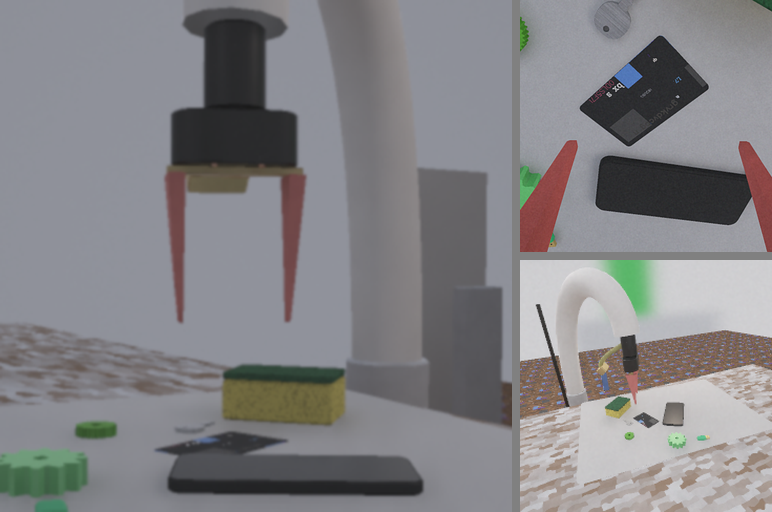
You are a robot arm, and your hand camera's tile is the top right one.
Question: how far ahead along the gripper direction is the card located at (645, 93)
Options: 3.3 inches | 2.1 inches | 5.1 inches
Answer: 3.3 inches

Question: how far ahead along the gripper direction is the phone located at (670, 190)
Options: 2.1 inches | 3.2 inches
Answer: 3.2 inches

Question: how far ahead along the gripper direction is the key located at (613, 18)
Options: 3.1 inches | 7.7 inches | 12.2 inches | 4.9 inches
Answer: 3.1 inches

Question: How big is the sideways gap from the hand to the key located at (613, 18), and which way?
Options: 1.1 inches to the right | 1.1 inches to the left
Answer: 1.1 inches to the left

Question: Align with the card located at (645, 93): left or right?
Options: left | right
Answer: left

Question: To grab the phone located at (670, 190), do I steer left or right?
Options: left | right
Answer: right

